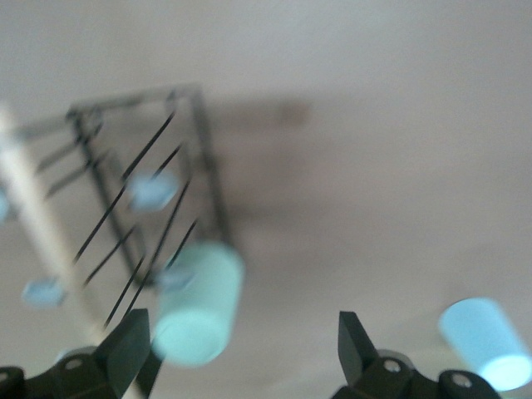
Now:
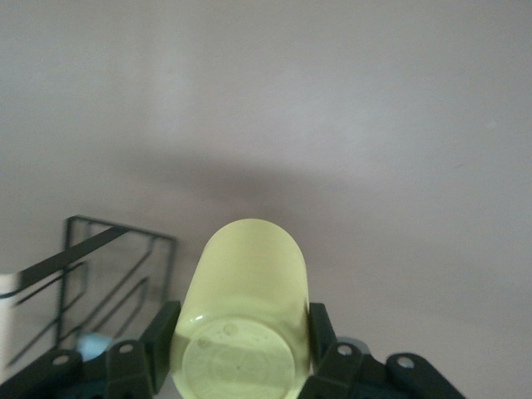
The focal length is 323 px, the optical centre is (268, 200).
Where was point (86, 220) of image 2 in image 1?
[89, 107]
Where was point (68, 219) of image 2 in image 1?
[71, 114]
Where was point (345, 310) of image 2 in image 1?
[420, 100]
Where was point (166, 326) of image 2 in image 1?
on the gripper
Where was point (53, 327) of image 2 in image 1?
[114, 237]
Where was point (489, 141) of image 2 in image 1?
out of view
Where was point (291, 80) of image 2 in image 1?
out of view
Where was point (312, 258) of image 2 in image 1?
[364, 46]
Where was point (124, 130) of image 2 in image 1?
out of view
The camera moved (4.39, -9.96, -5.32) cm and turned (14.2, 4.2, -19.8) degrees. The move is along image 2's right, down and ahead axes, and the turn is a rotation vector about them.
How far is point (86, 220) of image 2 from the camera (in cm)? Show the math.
In image 1: (89, 107)
Lens distortion: small
Corrected for the turn = (89, 107) rotated by (-14.2, -4.2, 19.8) degrees = (98, 129)
Shift in y = 129 - 220 = -91 px
Pixels from centre = 129 - 200 = -71 px
Depth = (focal length * move down - pixels from centre * move ahead) / shift = (323 * (-9.96) - (-71) * (-5.32)) / (-91) = (-3217.08 - 377.72) / (-91) = -3594.8 / (-91) = 39.5 cm
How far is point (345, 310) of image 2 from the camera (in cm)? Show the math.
In image 1: (420, 100)
Lens distortion: small
Corrected for the turn = (420, 100) rotated by (-14.2, -4.2, 19.8) degrees = (399, 233)
Shift in y = 233 - 310 = -77 px
Pixels from centre = 233 - 200 = 33 px
Depth = (focal length * move down - pixels from centre * move ahead) / shift = (323 * (-9.96) - 33 * (-5.32)) / (-77) = (-3217.08 - (-175.56)) / (-77) = -3041.52 / (-77) = 39.5 cm
